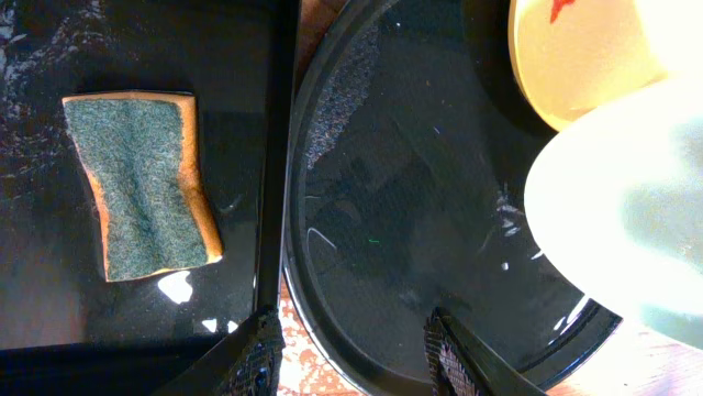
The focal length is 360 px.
<question>If a perception system reported the sponge's side relative to the gripper in the camera view without error, which side would it report, right or left?</question>
<answer>left</answer>
<question>Which sideways direction, right or left, would bring the gripper nearer to the sponge as the camera sees it?</question>
<answer>left</answer>
